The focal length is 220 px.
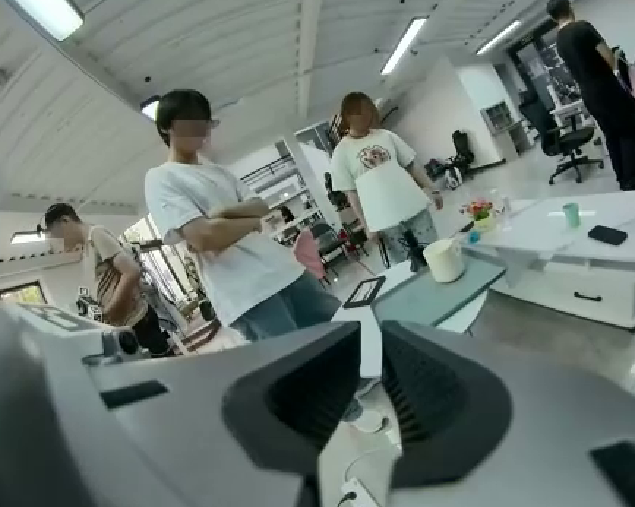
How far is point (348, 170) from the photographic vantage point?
46.80 inches

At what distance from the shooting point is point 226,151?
377.8 cm

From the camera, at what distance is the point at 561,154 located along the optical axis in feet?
4.143

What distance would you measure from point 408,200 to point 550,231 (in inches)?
30.00

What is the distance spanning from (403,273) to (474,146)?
4.639 metres

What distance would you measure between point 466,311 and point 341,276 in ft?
9.053

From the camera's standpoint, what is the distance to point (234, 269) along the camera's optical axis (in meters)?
0.714

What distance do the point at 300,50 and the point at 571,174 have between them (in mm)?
3572

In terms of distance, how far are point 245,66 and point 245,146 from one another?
183.3 centimetres

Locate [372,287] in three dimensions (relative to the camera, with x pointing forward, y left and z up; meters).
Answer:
(0.762, -0.187, -0.121)

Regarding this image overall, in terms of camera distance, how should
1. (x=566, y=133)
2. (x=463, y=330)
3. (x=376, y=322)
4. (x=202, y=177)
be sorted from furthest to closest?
(x=566, y=133) > (x=202, y=177) > (x=376, y=322) > (x=463, y=330)

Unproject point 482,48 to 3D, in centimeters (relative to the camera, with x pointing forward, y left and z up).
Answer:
(239.3, -310.6, 403.1)

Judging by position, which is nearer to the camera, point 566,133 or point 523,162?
point 566,133

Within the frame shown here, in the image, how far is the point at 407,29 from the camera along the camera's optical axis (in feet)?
5.393

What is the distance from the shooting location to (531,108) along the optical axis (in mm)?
1346

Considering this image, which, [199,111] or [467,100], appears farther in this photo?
[467,100]

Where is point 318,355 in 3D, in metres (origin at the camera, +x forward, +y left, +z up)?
(0.082, 0.001, -0.038)

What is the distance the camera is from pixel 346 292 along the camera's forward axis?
261.2 cm

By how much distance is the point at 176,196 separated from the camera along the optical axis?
637 mm

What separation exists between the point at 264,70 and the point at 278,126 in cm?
150.8

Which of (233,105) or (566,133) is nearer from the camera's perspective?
(566,133)

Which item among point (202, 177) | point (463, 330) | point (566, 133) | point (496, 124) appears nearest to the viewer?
point (463, 330)

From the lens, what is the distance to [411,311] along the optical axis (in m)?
0.512
